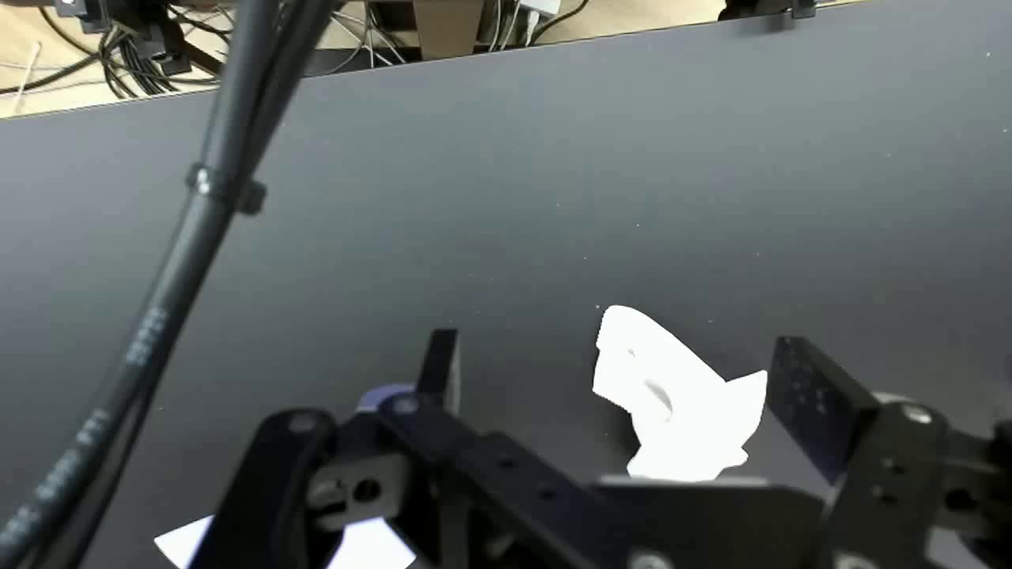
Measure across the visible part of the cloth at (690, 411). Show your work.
Physical size ≈ 15.7 cm
Opposite edges: (593, 378), (753, 433)
Apparent size = √((753 - 593)² + (433 - 378)²) = 169 px
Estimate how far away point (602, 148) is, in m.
0.464
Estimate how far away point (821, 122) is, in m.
0.480
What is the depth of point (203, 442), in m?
0.472
